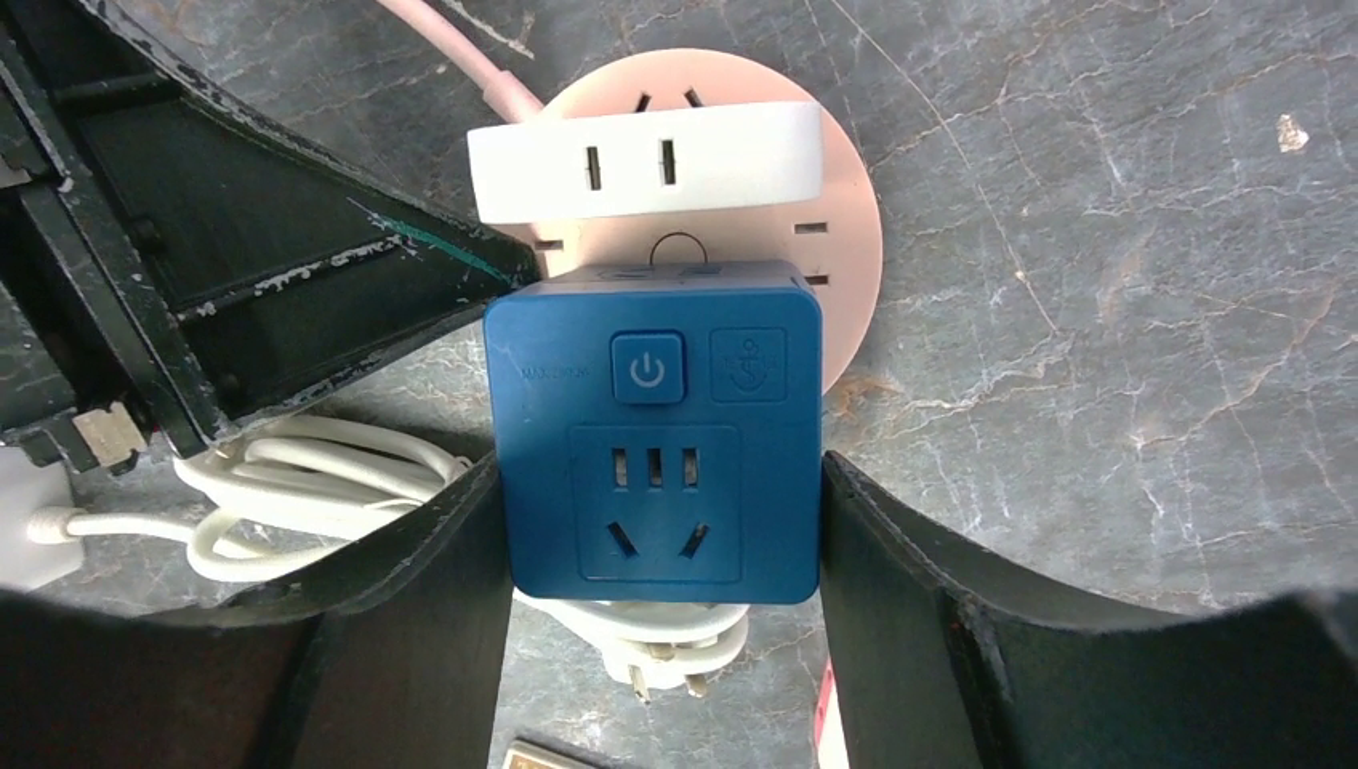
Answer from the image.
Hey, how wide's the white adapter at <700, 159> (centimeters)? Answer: 1.9 centimeters
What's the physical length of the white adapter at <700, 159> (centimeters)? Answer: 7.0 centimeters
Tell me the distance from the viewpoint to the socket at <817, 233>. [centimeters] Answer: 16.9 centimeters
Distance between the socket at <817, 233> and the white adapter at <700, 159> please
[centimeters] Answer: 4.5 centimeters
